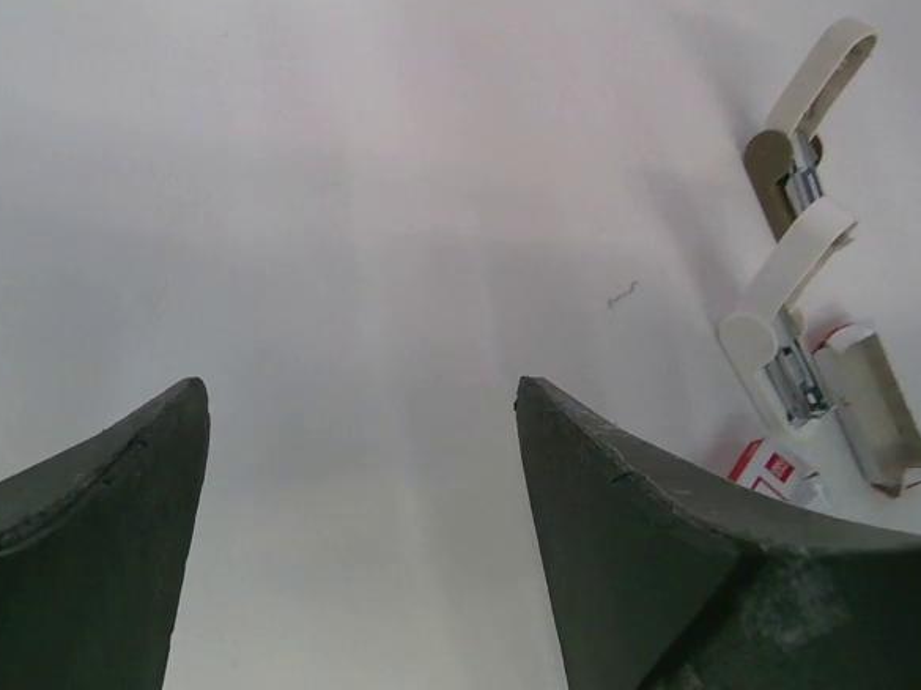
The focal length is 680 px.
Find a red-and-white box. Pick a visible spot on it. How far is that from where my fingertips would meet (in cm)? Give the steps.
Where the fingertips would meet: pixel (362, 397), depth ≈ 14.9 cm
Red-and-white box: pixel (772, 470), depth ≈ 28.0 cm
Forward = object depth - fingertip depth = 28.0 - 14.9 = 13.1 cm
Right of the fingertips ≈ 16.8 cm
Down from the fingertips ≈ 4.6 cm
Total distance = sqrt(forward^2 + right^2 + down^2) = sqrt(13.1^2 + 16.8^2 + 4.6^2) = 21.8 cm
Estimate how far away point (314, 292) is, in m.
0.24
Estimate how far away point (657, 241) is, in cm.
31.6
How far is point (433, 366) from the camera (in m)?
0.25
